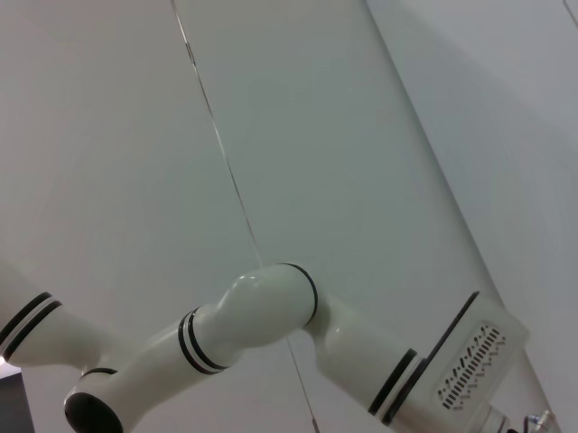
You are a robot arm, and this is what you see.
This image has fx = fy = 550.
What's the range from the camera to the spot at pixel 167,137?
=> 103.3 cm
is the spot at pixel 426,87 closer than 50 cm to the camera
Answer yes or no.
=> no
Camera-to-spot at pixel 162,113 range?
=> 104.3 cm
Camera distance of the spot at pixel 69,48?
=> 104.2 cm
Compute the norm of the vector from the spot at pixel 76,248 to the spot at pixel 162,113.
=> 29.7 cm
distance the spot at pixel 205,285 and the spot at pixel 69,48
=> 52.0 cm
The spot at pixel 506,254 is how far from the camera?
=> 100.4 cm
